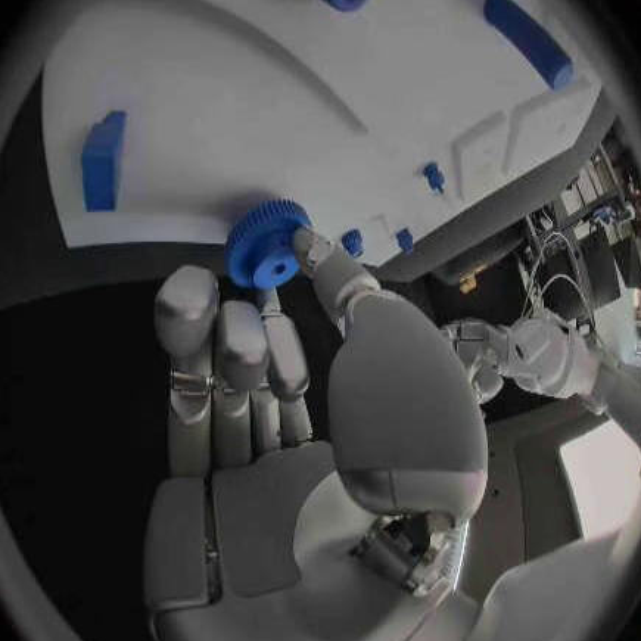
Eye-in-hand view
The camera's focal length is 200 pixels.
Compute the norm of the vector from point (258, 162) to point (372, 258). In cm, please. Best guess: 23.8 centimetres.
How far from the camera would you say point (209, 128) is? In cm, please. I'd say 6.4 centimetres.
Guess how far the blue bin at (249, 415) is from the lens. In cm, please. I don't see a blue bin.
